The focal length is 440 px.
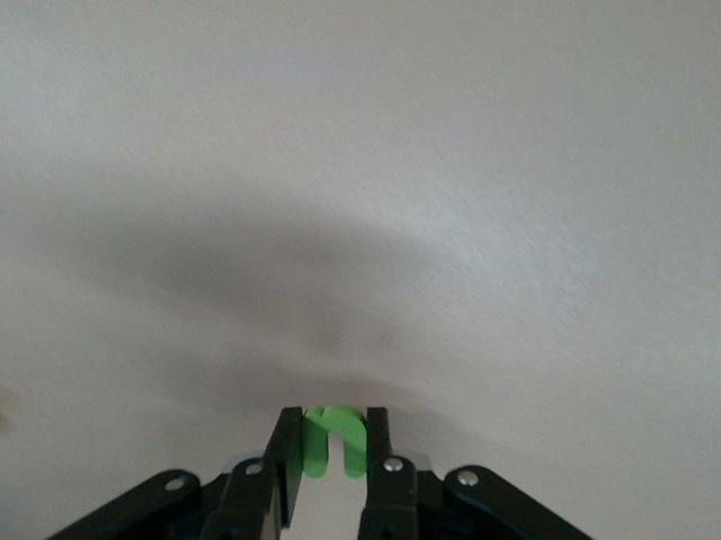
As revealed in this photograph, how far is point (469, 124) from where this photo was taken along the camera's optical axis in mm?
171

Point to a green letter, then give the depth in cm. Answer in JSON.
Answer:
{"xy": [317, 443], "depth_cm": 14.6}

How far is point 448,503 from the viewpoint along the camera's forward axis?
0.106 metres

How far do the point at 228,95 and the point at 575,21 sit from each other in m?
0.139

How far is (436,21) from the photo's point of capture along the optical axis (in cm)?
16.8

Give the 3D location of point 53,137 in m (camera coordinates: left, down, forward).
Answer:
(0.121, -0.053, 0.169)

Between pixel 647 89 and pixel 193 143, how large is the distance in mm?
180

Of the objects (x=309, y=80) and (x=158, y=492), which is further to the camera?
(x=309, y=80)

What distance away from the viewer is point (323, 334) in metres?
0.175

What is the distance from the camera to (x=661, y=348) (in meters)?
0.178

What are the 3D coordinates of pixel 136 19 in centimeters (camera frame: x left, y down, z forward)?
(8.7, -9.8, 16.7)

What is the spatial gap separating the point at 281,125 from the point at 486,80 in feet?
0.270

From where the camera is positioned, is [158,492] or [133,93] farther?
[133,93]

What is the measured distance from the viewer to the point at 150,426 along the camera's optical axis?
0.580 feet

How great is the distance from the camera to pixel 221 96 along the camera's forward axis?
0.554 ft

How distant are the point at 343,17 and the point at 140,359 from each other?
0.158 metres

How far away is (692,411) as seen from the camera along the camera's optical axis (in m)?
0.179
